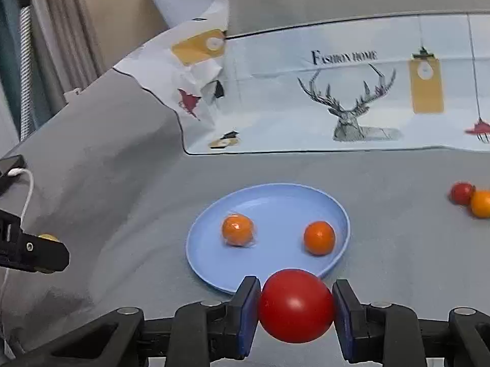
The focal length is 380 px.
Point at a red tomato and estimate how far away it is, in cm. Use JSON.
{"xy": [296, 306], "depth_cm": 12.2}
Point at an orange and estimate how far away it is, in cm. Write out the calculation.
Location: (319, 235)
Edge pixels: (319, 221), (319, 255)
Size in the image = 255 - 221 = 34 px
True size ≈ 3.8 cm
Distance = focal length * true size / size in the image = 380 * 3.8 / 34 = 42.5 cm
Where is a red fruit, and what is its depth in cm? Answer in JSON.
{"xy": [462, 192], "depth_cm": 46.6}
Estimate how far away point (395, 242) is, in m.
0.435
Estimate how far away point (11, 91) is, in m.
0.831
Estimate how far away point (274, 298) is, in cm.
12.5
